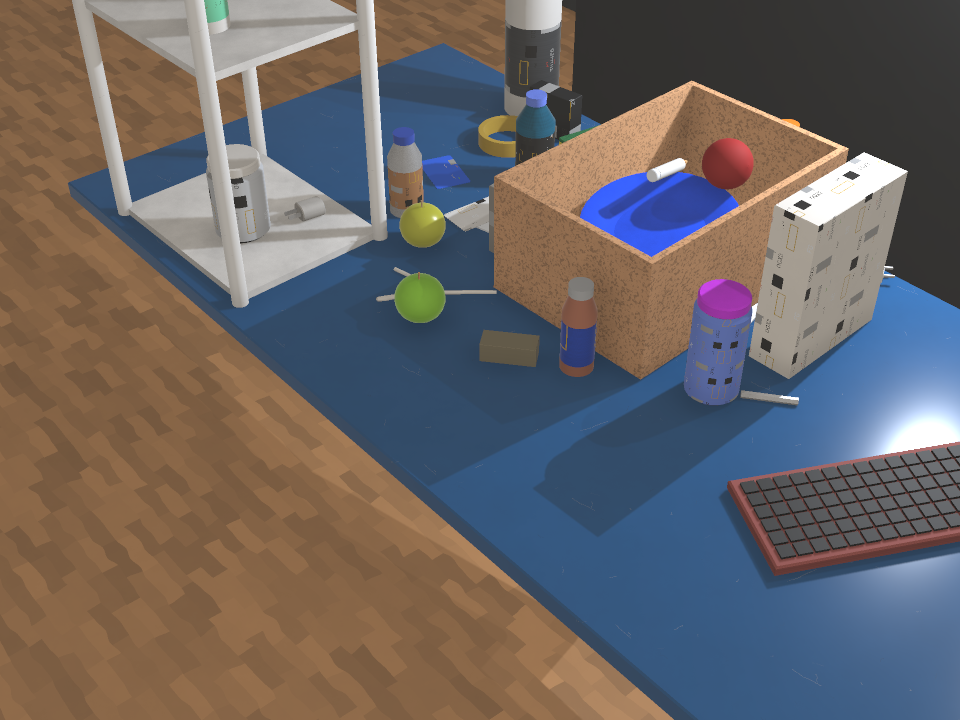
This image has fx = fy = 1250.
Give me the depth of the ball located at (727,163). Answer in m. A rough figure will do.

1.6 m

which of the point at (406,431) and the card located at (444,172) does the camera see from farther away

the card located at (444,172)

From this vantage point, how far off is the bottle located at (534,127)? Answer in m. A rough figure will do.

1.8 m

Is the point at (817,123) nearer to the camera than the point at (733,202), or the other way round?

the point at (733,202)

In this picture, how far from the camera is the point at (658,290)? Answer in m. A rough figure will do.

1.4 m

